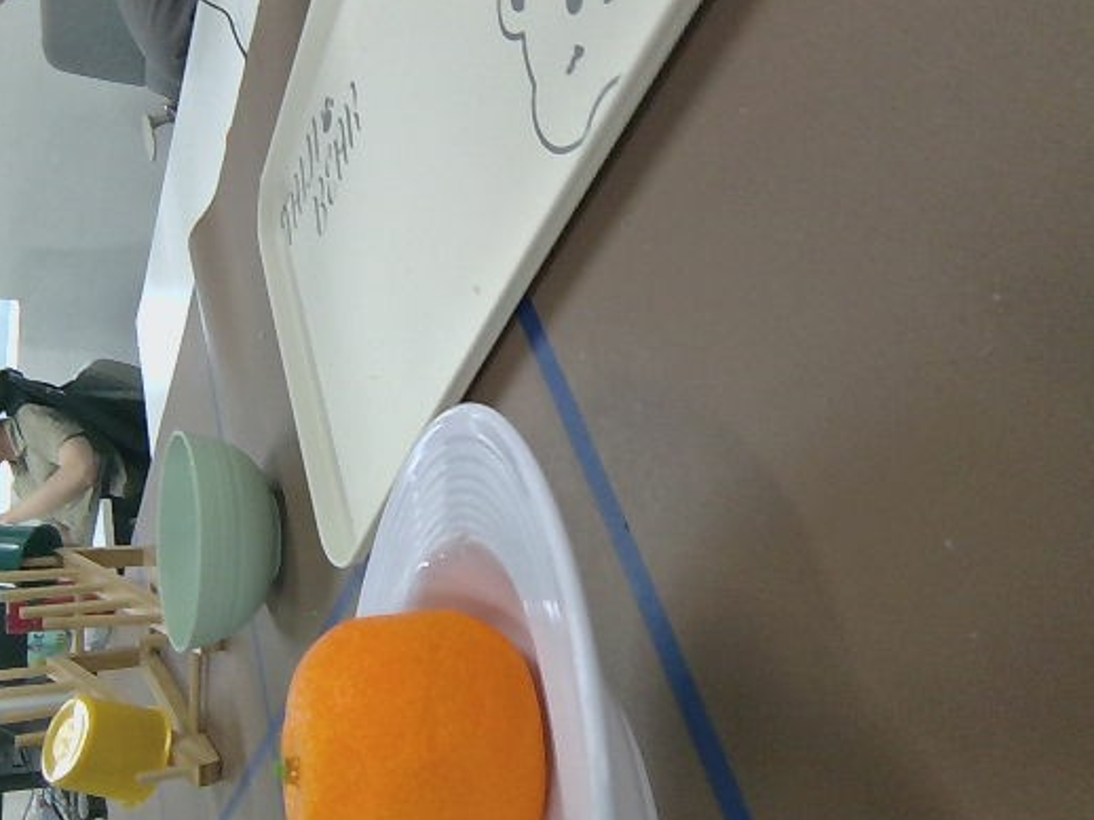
Could you tell me how far apart the plate seen at x=472, y=539 and the yellow cup seen at x=102, y=744 really are? Reply in plain English.
=> The direct distance between the plate seen at x=472, y=539 and the yellow cup seen at x=102, y=744 works out to 60.1cm.
What's the distance from my viewpoint to the orange? Reply in plain English.
=> The camera is separated from the orange by 18.6cm.
Order the yellow cup and the plate seen at x=472, y=539 by distance to the camera: which is closest? Reply in plain English.
=> Between the yellow cup and the plate seen at x=472, y=539, the one that comes first in depth is the plate.
what length is the yellow cup
Reply in plain English.
=> Judging from the image, the yellow cup is about 9.4cm long.
